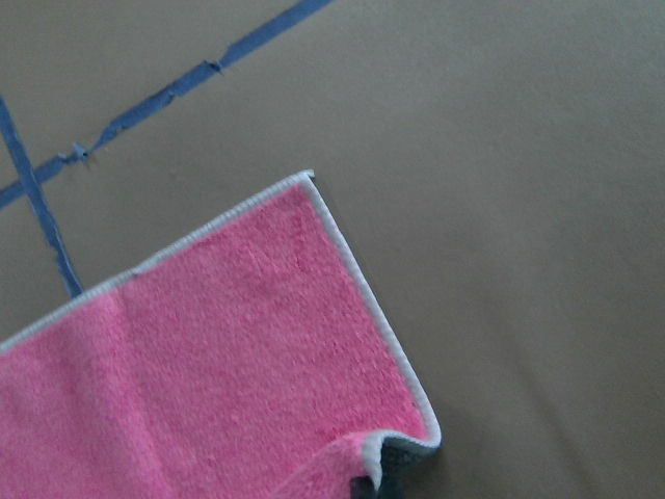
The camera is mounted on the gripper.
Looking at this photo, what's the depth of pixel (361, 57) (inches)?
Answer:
Approx. 9.9 in.
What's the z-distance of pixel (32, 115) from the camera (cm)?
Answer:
Approx. 28.4 cm.
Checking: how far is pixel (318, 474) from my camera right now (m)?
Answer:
Approx. 0.194 m.
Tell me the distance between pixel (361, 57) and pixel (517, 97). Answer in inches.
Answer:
Approx. 3.2 in.
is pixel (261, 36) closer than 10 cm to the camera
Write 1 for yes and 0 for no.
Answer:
0
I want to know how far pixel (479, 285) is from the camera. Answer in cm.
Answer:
Approx. 23.3 cm.
